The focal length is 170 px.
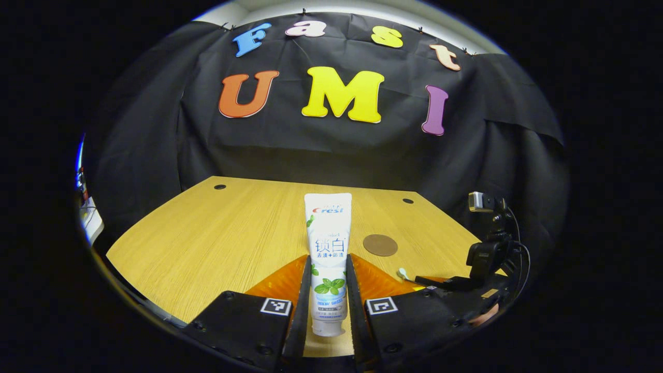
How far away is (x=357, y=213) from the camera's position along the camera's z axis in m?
0.49

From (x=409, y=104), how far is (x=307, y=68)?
500 mm

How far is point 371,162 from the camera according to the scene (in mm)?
718

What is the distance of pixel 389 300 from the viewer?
0.206 feet

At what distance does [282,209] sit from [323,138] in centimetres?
38.1

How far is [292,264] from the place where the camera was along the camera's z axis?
4.79 inches

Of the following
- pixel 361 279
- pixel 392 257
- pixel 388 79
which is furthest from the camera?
pixel 388 79

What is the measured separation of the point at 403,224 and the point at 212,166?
0.86m

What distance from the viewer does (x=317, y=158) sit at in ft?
2.28

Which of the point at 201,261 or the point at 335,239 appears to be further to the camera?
the point at 201,261

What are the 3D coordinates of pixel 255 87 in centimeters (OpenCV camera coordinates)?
(-32.9, -52.3, 54.8)

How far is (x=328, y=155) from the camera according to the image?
69.1cm

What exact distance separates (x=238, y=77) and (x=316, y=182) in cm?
71.4

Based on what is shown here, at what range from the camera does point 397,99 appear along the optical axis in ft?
1.97

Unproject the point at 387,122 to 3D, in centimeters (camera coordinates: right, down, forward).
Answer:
(25.8, -34.5, 64.5)

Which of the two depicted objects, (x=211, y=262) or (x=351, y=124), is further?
(x=351, y=124)

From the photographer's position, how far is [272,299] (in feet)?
0.21

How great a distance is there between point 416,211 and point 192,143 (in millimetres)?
1065

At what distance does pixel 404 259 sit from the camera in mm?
298

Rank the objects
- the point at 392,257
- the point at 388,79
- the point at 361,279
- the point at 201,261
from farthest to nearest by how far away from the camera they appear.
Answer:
the point at 388,79, the point at 392,257, the point at 201,261, the point at 361,279

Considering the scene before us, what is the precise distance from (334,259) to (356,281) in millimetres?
30

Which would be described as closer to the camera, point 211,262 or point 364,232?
point 211,262

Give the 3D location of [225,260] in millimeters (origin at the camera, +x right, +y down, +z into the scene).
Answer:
(-193, 146, 238)
